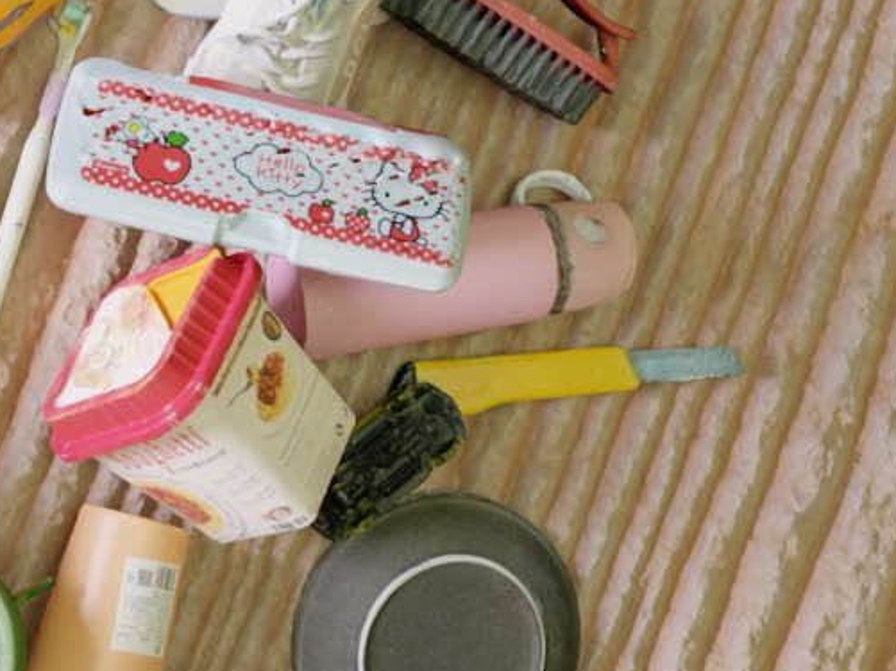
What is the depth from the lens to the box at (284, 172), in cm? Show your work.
Opposite edges: (54, 127), (469, 223)
Actual span across the line of sight ≈ 20.5 cm
Apparent span = √((469 - 54)² + (223 - 127)²) = 426 px
Focal length ≈ 1640 px
Depth = focal length × actual span / apparent span = 1640 × 20.5 / 426 = 78.9 cm
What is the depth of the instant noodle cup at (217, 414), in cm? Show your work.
Opposite edges: (87, 317), (341, 453)
Actual span across the line of sight ≈ 14.7 cm
Apparent span = √((341 - 87)² + (453 - 317)²) = 288 px
Depth = focal length × actual span / apparent span = 1640 × 14.7 / 288 = 83.7 cm
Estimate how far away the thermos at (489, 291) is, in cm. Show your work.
Opposite edges: (275, 312), (632, 221)
Actual span across the line of sight ≈ 20.1 cm
Apparent span = √((632 - 275)² + (312 - 221)²) = 368 px
Depth = focal length × actual span / apparent span = 1640 × 20.1 / 368 = 89.6 cm
